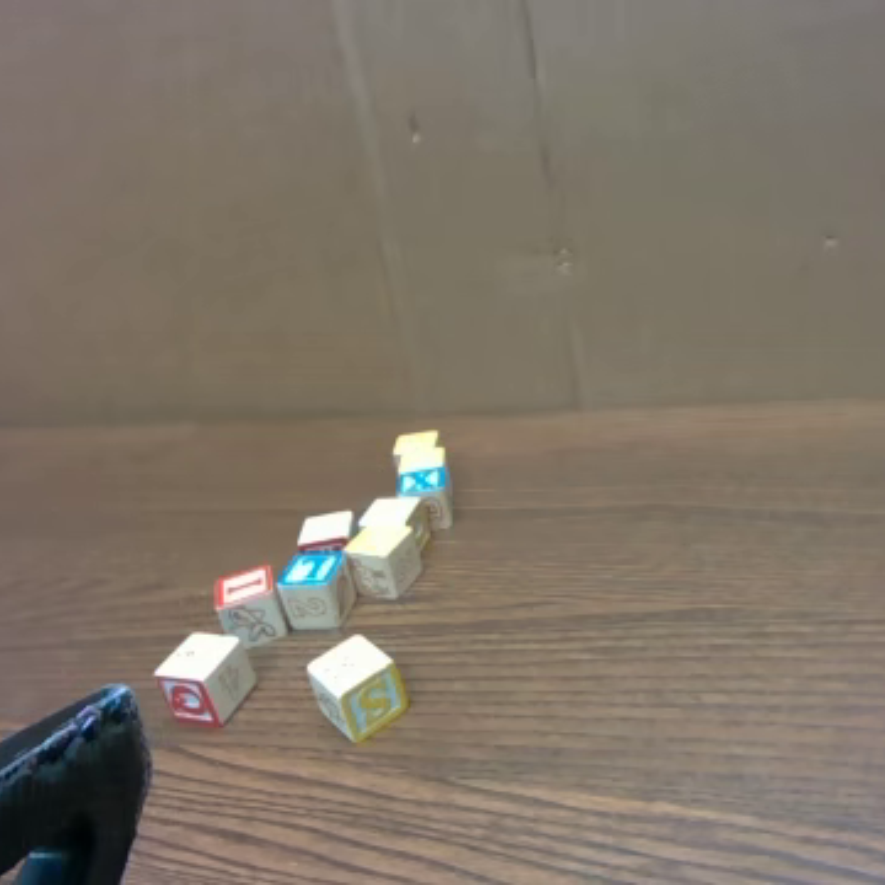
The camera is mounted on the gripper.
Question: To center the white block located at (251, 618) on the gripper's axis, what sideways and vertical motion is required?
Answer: You'd move 15 cm to the left and 19 cm down.

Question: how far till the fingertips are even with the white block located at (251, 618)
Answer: Close to 27 cm.

